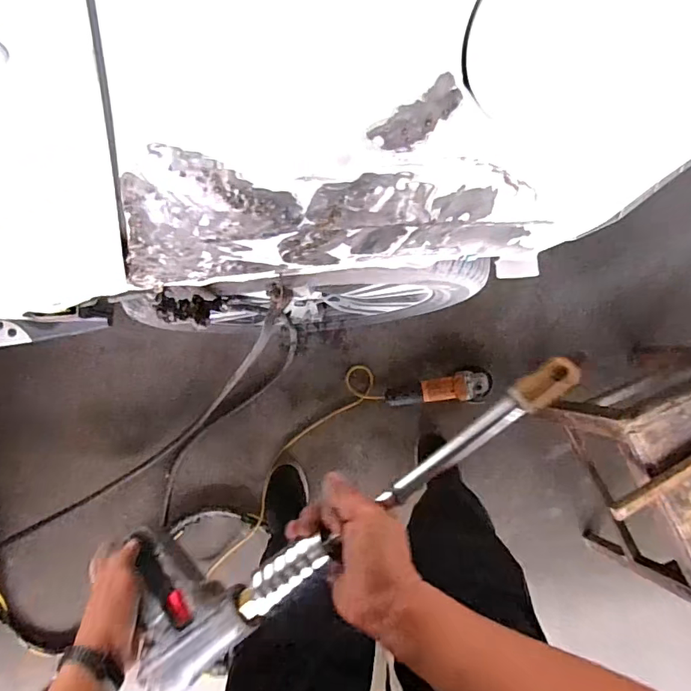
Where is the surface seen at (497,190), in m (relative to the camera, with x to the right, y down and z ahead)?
(0.130, -0.134, 0.408)

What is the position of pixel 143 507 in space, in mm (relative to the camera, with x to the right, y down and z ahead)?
(-551, 440, 1285)

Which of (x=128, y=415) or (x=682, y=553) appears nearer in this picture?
(x=682, y=553)

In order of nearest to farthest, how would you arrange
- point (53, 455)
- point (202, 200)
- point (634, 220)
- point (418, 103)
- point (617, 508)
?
point (418, 103), point (202, 200), point (617, 508), point (53, 455), point (634, 220)

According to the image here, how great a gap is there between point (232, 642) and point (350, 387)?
2.858ft

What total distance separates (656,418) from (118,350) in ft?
4.206

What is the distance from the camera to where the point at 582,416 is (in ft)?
3.363

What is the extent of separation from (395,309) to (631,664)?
108.7 centimetres

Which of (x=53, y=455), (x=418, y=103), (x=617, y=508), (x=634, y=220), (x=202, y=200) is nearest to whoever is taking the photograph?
(x=418, y=103)

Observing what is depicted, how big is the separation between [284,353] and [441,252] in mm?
785

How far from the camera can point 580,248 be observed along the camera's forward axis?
147.7cm

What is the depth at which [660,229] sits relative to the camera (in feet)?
4.748

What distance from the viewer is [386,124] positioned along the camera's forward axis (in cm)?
32.0

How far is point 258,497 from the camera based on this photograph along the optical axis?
4.154 ft

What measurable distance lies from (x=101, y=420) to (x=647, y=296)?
165.2 centimetres

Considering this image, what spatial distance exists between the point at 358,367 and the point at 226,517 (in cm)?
54.0

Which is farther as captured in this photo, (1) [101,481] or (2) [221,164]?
(1) [101,481]

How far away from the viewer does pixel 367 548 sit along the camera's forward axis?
396 mm

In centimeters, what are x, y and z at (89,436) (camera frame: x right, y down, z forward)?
(-71.0, 25.1, 129.3)

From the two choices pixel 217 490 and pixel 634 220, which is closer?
pixel 217 490

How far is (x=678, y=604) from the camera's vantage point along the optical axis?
1.181 meters

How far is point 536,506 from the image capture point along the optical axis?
143.0 cm

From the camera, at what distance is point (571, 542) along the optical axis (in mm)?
1366
